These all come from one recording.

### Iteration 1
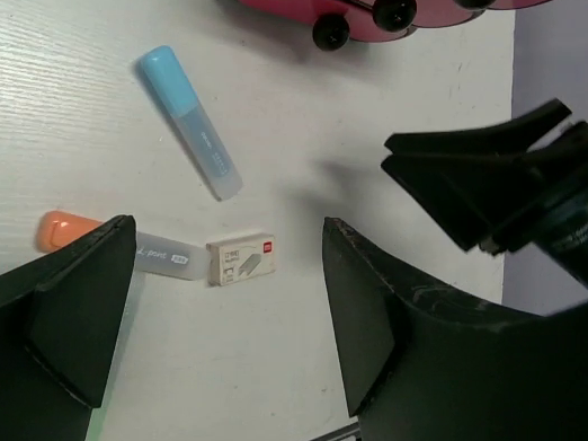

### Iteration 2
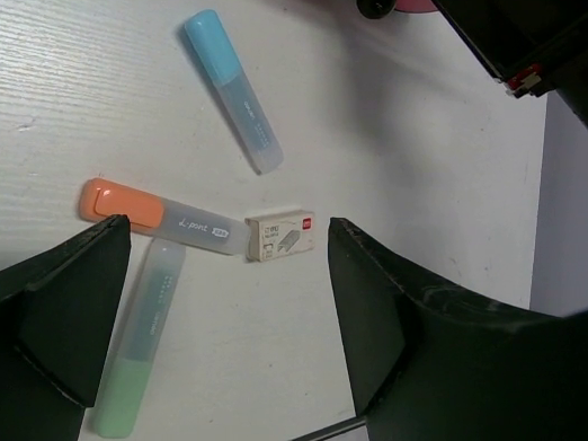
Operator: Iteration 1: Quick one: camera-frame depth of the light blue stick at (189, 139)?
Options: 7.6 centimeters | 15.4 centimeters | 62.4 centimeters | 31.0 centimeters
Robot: 31.0 centimeters
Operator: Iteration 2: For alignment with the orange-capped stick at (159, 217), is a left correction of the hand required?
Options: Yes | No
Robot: Yes
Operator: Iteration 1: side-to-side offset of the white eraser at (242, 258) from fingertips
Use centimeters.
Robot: Right by 0.5 centimeters
